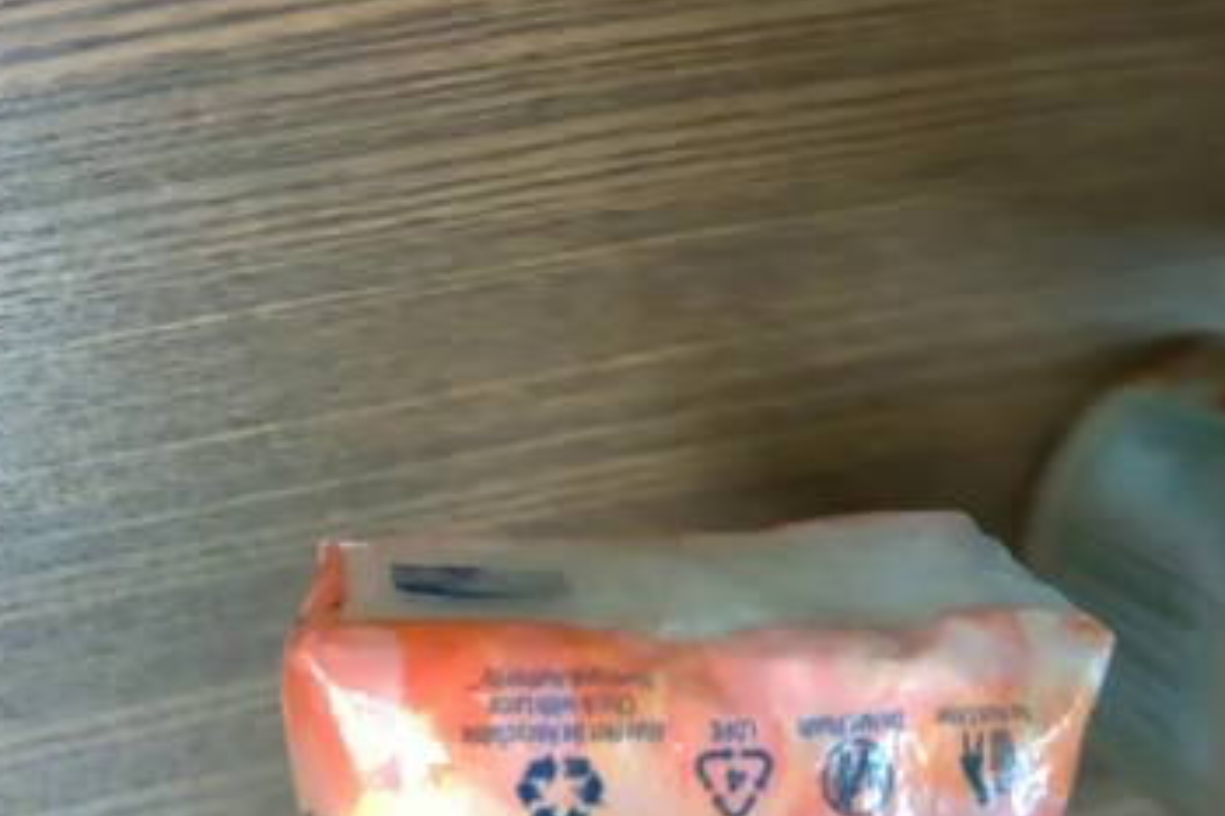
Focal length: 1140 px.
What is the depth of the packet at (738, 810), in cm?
6.6
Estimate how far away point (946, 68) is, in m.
0.151
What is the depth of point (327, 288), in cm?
14.6
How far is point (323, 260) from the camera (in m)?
0.145
